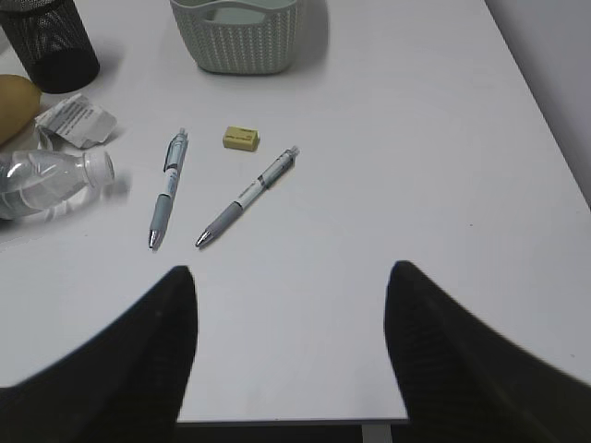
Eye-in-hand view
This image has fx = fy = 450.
### Tell me: the spot at pixel (414, 127) or the spot at pixel (456, 247), which is nearer the camera?
the spot at pixel (456, 247)

### What's the camera's distance to the spot at pixel (217, 139)?
approx. 0.474 metres

### How far is the spot at pixel (142, 286) from me, looking through this camera?
approx. 0.371 metres

### What is the distance between the camera and the spot at pixel (352, 75)?
approx. 0.538 metres

### Estimate depth: the spot at pixel (531, 53).
approx. 0.551 metres

### Is the spot at pixel (511, 182) less than 0.2 metres away from where the picture was taken?
no

